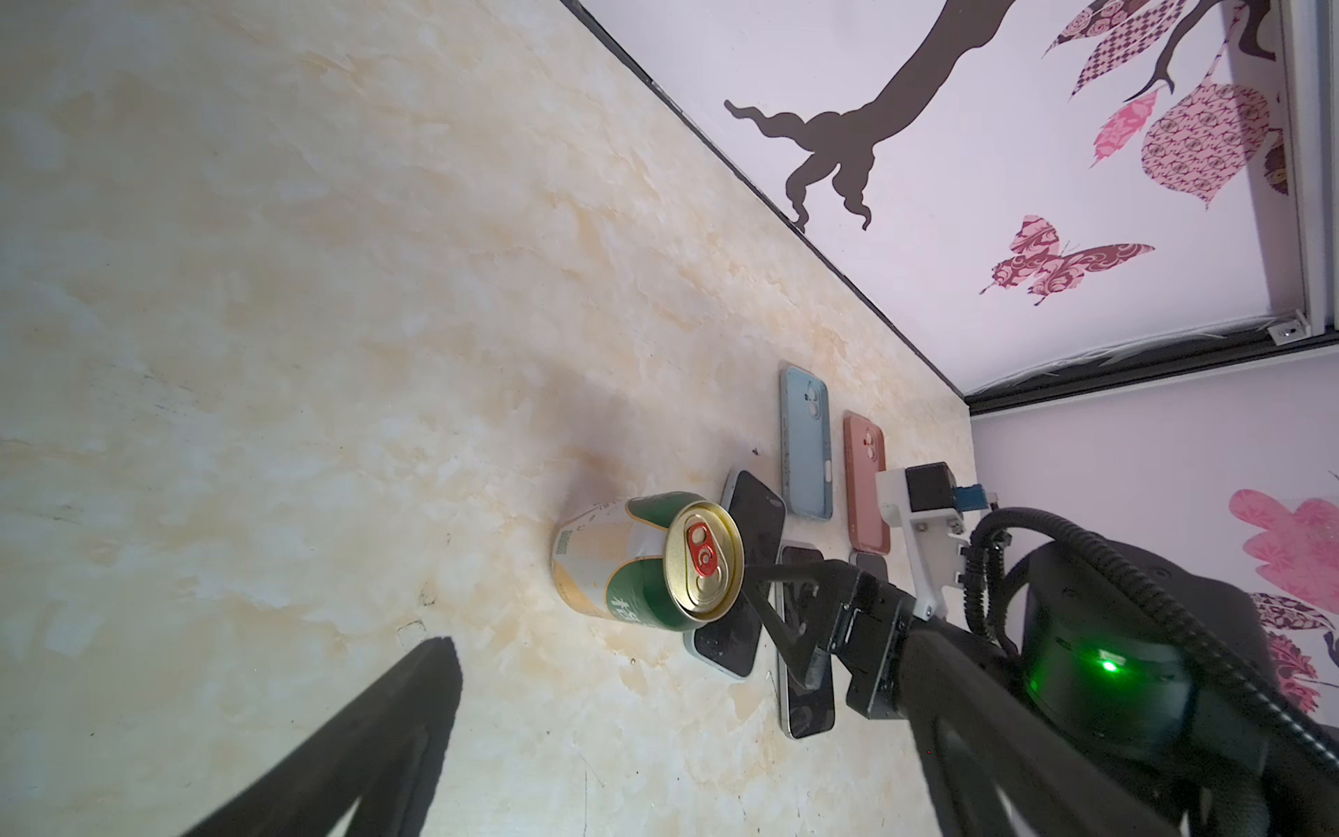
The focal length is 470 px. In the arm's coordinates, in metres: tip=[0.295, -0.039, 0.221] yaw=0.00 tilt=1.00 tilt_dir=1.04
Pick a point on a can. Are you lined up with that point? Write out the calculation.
Can: pixel (648, 556)
Spot straight below the gripper: (424, 616)
Offset right in the picture ≈ 0.070 m
Offset up in the picture ≈ 0.026 m
Picture right, in the arm's axes = (cos(yaw), sin(yaw)) = (cos(0.00), sin(0.00)) = (1.000, 0.000)
Picture up, in the arm's axes = (-sin(yaw), cos(yaw)) = (0.000, 1.000)
Move = offset right · picture right + offset up · picture up = 0.070 · (1.000, 0.000) + 0.026 · (0.000, 1.000) = (0.070, 0.026) m
Goal = tip + move = (0.295, -0.039) + (0.070, 0.026) = (0.365, -0.013) m
Distance to move = √(0.070² + 0.026²) = 0.075 m
Lined up (within 0.02 m)? 0.075 ≥ 0.02, so no
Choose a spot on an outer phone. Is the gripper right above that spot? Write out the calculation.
Outer phone: pixel (806, 431)
Spot straight below the gripper: (424, 616)
Offset right in the picture ≈ 0.357 m
Offset up in the picture ≈ 0.160 m
Picture right, in the arm's axes = (cos(yaw), sin(yaw)) = (cos(0.00), sin(0.00)) = (1.000, 0.000)
Picture up, in the arm's axes = (-sin(yaw), cos(yaw)) = (0.000, 1.000)
Move = offset right · picture right + offset up · picture up = 0.357 · (1.000, 0.000) + 0.160 · (0.000, 1.000) = (0.357, 0.160) m
Goal = tip + move = (0.295, -0.039) + (0.357, 0.160) = (0.652, 0.121) m
Distance to move = √(0.357² + 0.160²) = 0.391 m
Lined up (within 0.02 m)? 0.391 ≥ 0.02, so no
